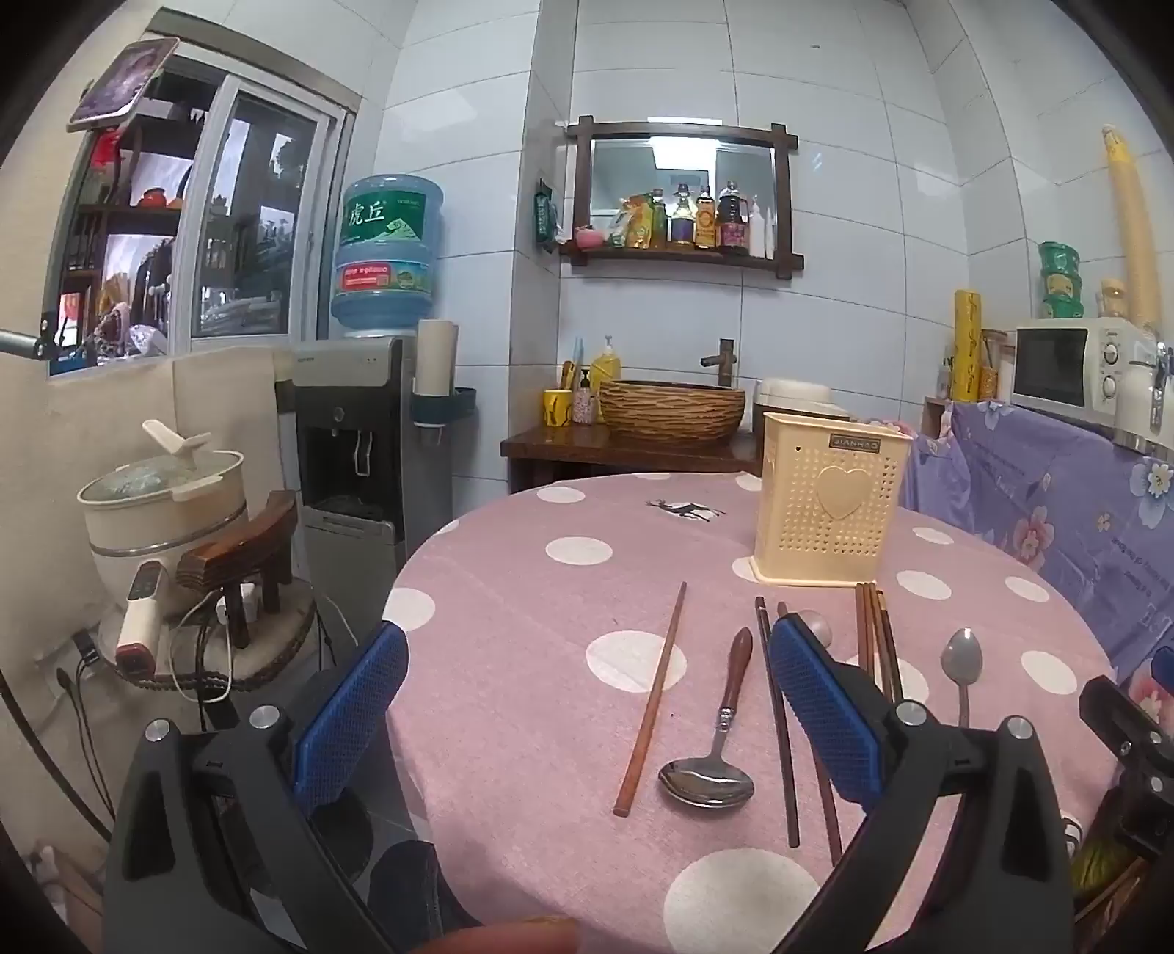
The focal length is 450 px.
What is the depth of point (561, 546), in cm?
47.3
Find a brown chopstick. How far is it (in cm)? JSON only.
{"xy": [899, 690], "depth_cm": 23.0}
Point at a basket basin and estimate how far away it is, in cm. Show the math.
Position in the image: (642, 409)
Opposite edges: (600, 407), (741, 415)
Size in pixels = √((741 - 600)² + (415 - 407)²) = 141 px
Real size ≈ 34.9 cm
Distance from the camera = focal length × real size / size in pixels = 450 × 34.9 / 141 = 111.4 cm
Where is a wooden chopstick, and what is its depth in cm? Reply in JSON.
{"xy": [629, 783], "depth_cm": 18.3}
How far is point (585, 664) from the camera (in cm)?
28.4
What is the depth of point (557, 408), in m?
1.295
